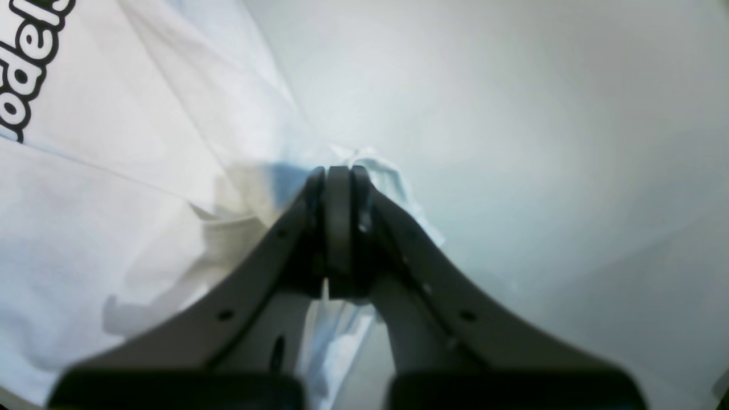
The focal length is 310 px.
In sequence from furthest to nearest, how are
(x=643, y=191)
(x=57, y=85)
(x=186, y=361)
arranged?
1. (x=643, y=191)
2. (x=57, y=85)
3. (x=186, y=361)

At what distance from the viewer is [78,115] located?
5.67 inches

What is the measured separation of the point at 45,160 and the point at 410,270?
18.2 centimetres

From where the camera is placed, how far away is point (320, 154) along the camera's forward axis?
16.6 centimetres

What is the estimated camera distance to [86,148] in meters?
0.15

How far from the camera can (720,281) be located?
0.24 m

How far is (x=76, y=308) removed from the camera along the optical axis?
0.16 m

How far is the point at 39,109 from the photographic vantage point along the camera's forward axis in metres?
0.14

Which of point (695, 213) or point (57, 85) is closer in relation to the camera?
point (57, 85)

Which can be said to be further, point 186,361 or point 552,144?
point 552,144

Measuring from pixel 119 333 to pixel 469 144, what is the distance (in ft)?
0.72

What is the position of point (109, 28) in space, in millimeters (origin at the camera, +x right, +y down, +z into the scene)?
(-116, -80, 139)

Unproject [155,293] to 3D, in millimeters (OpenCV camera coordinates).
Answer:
(-112, 47, 166)

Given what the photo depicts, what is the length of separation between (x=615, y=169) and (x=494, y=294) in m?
0.11

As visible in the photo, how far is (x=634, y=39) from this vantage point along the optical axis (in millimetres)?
185

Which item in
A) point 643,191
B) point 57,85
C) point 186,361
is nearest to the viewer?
point 186,361

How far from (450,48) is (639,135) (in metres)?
0.14

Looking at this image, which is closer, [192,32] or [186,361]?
[186,361]

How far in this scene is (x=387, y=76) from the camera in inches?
6.45

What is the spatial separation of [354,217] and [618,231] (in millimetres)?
210

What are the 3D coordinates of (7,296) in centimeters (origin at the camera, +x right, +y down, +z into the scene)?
(-18.1, 4.6, 15.4)

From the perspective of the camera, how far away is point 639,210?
0.692 feet

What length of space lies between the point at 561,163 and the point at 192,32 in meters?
0.21
